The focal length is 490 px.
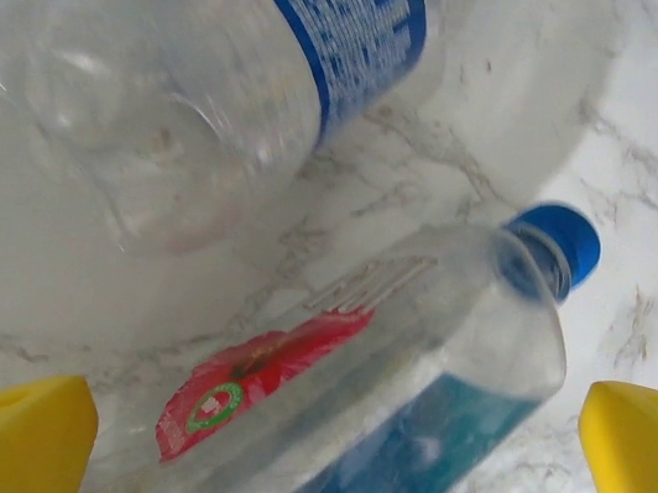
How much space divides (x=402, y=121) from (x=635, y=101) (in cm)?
14.5

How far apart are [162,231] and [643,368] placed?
228 millimetres

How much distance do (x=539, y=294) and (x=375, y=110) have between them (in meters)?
0.083

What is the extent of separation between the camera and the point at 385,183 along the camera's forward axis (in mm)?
169

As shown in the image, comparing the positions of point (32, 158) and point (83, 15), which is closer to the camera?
point (83, 15)

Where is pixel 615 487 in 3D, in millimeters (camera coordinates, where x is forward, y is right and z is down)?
(85, 51, 43)

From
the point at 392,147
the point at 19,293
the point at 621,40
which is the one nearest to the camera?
the point at 19,293

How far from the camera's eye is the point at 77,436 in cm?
9.0

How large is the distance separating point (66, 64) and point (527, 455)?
0.637 feet

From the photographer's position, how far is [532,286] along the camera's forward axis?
0.138 metres

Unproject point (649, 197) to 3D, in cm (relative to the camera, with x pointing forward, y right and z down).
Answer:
(23.7, 15.9, -2.4)

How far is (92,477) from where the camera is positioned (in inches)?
4.73

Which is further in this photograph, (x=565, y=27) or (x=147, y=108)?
(x=565, y=27)

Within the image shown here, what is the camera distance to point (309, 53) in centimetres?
9.7

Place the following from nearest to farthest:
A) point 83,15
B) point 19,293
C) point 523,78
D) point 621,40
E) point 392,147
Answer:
point 83,15 < point 19,293 < point 392,147 < point 523,78 < point 621,40

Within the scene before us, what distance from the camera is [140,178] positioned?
8.6 cm

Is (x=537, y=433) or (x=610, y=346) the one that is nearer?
(x=537, y=433)

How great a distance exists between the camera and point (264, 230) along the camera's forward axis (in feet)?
0.484

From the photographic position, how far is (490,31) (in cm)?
20.1

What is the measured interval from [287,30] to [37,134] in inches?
2.93

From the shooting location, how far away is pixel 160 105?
0.269 ft

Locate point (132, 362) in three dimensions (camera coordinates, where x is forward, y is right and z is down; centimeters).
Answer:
(12.8, -5.2, 3.1)
